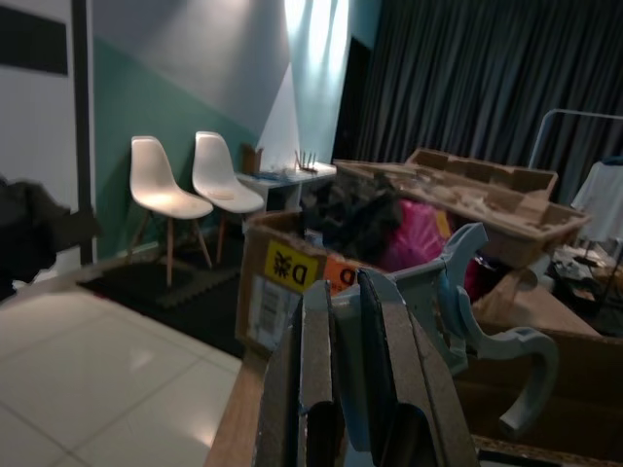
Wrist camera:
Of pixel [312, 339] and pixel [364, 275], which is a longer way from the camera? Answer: Pixel [364, 275].
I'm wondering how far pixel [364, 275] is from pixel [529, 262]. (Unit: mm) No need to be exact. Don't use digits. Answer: Four hundred thirty-nine millimetres.
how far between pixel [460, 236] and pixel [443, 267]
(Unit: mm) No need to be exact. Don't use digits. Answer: Fifteen millimetres.
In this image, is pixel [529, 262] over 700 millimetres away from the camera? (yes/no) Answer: No.
